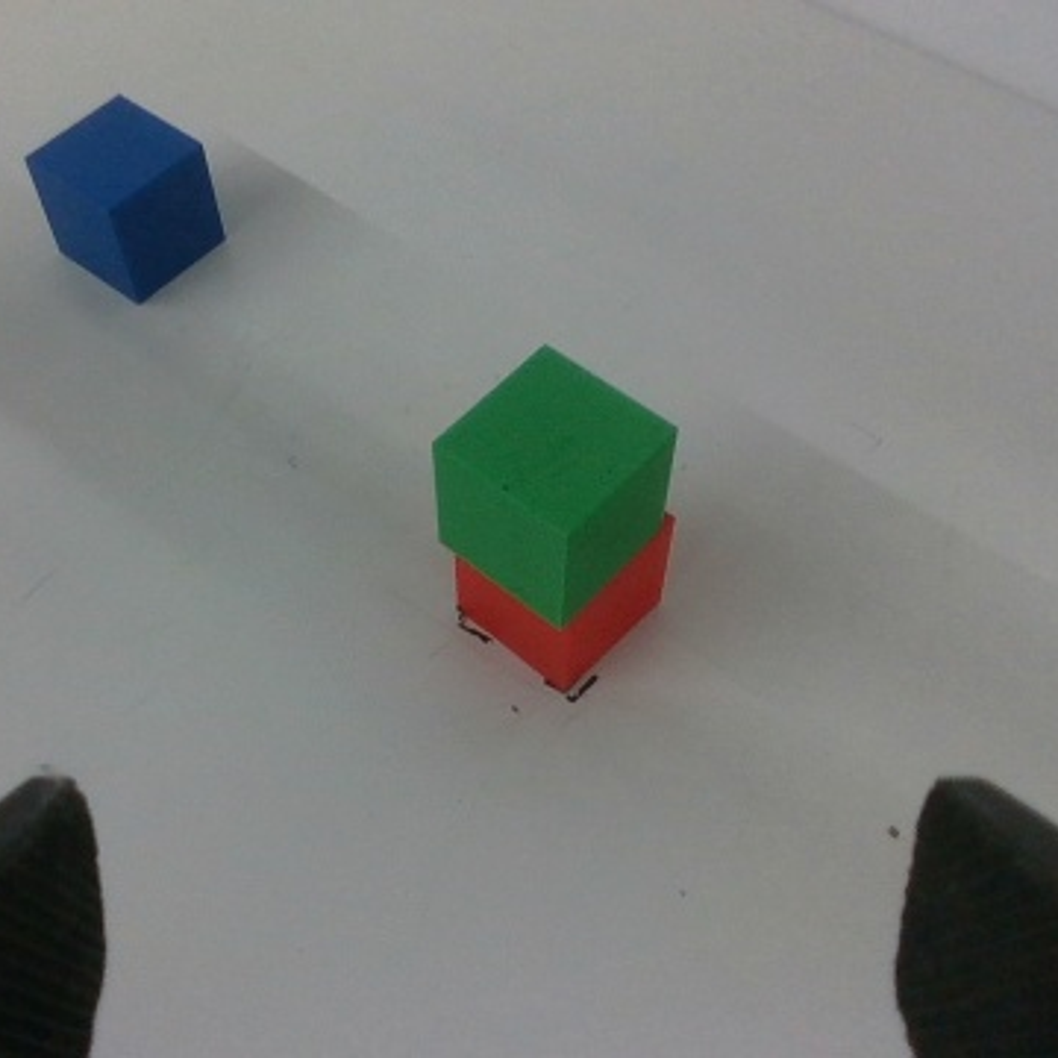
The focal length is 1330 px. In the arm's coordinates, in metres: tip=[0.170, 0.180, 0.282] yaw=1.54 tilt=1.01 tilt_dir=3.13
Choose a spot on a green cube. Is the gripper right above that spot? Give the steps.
Green cube: at (553, 471)
Going straight down, the gripper lands: below the picture
Offset right in the picture: about 0.023 m
Offset up in the picture: about 0.194 m
Picture right, in the arm's axes = (cos(yaw), sin(yaw)) = (cos(1.54), sin(1.54)) = (0.031, 1.000)
Picture up, in the arm's axes = (-sin(yaw), cos(yaw)) = (-1.000, 0.031)
Move = offset right * picture right + offset up * picture up = 0.023 * (0.031, 1.000) + 0.194 * (-1.000, 0.031) = (-0.193, 0.029) m
New position = tip + move = (0.170, 0.180) + (-0.193, 0.029) = (-0.023, 0.209) m
Length of the move = sqrt((-0.193)^2 + 0.029^2) = 0.195 m
Lined up (within 0.02 m)? 0.195 >= 0.02, so no
